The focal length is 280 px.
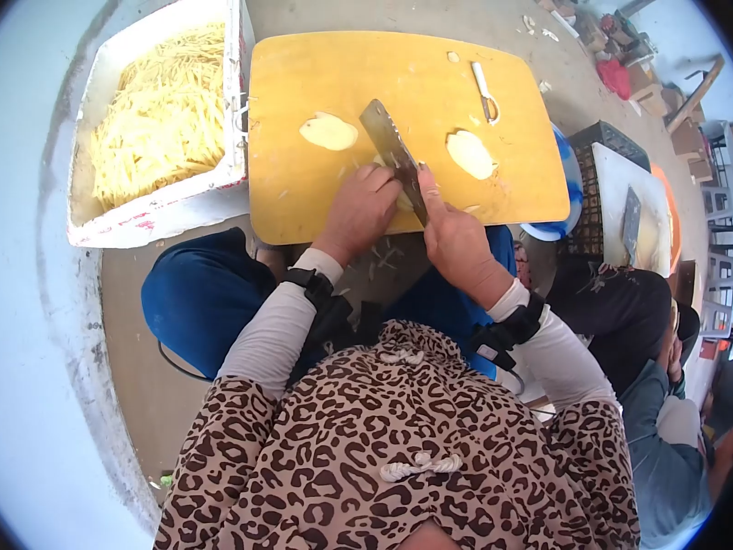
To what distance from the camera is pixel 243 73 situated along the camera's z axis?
0.38 m

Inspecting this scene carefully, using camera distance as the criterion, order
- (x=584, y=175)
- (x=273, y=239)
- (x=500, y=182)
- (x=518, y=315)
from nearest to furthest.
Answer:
(x=518, y=315) → (x=273, y=239) → (x=500, y=182) → (x=584, y=175)

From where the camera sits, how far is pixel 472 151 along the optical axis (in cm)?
41.0

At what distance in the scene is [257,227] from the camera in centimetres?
37.7

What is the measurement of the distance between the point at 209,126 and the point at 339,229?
1.094 feet

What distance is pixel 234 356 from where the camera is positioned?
9.77 inches

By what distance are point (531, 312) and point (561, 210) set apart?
1.091 feet

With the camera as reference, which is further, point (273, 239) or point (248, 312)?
point (273, 239)

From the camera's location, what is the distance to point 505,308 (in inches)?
10.96

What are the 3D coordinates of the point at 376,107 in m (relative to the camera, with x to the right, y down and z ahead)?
(0.014, -0.203, 0.300)

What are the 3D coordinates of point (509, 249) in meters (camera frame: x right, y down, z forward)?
(0.267, -0.045, 0.476)

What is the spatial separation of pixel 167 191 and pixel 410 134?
40.3cm

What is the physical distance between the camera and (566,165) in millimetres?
644

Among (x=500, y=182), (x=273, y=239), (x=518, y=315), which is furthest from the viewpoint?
(x=500, y=182)

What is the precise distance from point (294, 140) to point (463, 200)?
0.28 m

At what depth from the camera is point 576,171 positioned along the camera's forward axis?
0.63 m

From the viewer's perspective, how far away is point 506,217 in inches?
17.22

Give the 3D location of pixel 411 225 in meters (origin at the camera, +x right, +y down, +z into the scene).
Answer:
(0.067, -0.074, 0.412)

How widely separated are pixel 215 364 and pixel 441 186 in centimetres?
39.7

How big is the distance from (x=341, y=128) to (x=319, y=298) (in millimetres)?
255

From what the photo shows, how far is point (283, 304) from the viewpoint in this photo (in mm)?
289

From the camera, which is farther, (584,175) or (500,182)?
(584,175)

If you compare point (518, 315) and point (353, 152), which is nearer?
point (518, 315)
